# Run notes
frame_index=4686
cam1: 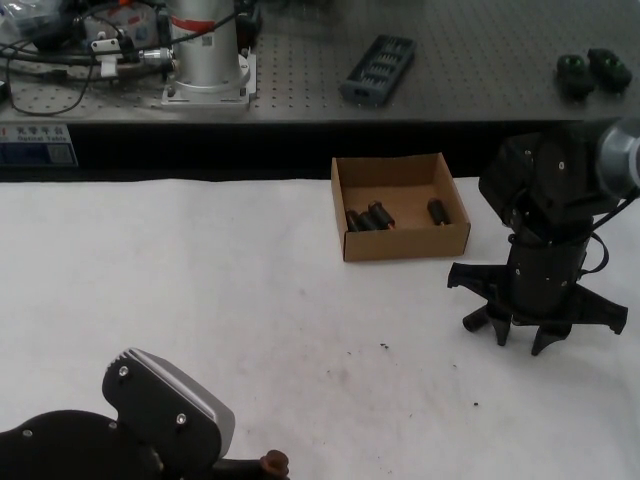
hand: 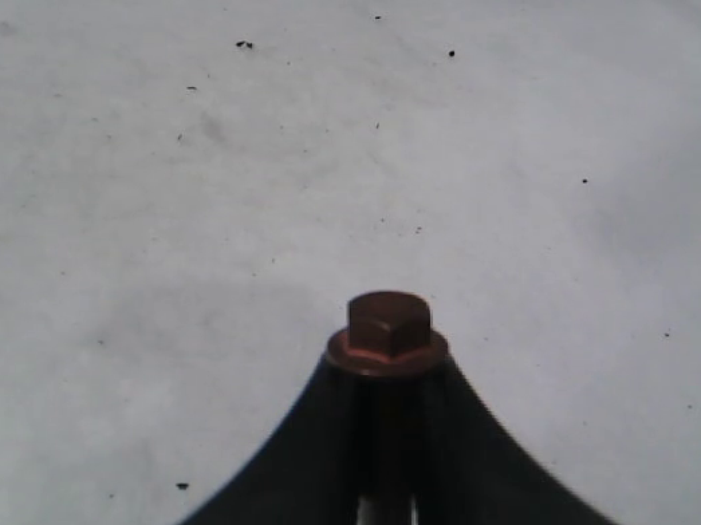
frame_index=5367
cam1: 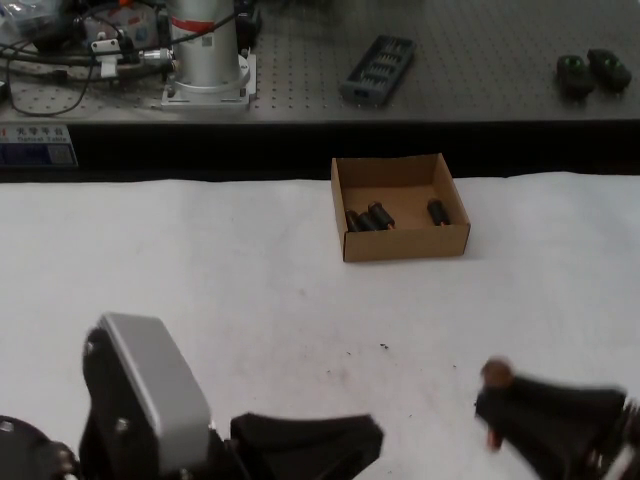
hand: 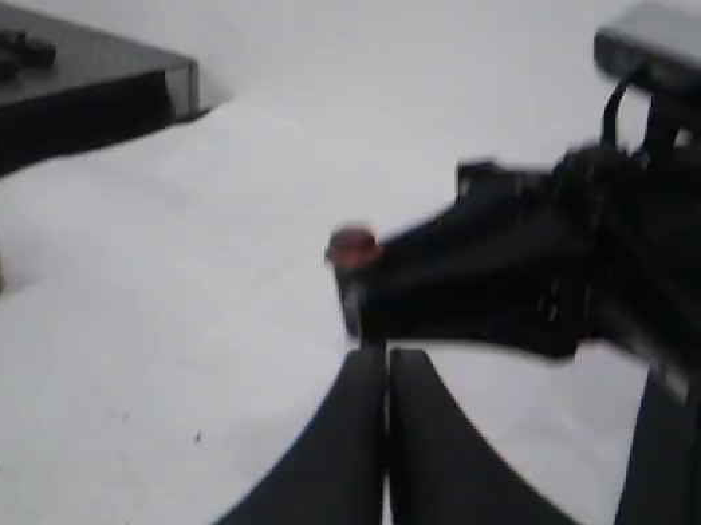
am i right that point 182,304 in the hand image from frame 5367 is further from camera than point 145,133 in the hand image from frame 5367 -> nope
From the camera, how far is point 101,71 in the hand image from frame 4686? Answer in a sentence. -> Looking through the camera, point 101,71 in the hand image from frame 4686 is about 32.2 cm away.
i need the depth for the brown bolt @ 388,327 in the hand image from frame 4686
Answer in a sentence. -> The camera sees the brown bolt @ 388,327 in the hand image from frame 4686 at a depth of 10.1 cm.
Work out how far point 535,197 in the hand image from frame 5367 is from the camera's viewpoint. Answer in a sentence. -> Relative to the camera, point 535,197 in the hand image from frame 5367 sits at a depth of 22.6 cm.
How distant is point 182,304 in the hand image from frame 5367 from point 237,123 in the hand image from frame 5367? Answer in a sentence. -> Taking depth into account, point 237,123 in the hand image from frame 5367 and point 182,304 in the hand image from frame 5367 are 38.4 cm apart.
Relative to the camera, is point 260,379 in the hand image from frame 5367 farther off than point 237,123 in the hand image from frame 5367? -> nope
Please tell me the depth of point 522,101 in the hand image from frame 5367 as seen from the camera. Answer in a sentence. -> The distance from the camera to point 522,101 in the hand image from frame 5367 is 68.3 cm.
